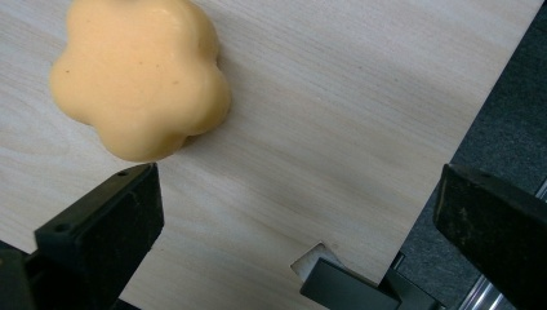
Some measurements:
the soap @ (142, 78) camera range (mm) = 102
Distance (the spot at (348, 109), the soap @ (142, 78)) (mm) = 89
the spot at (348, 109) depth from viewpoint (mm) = 132
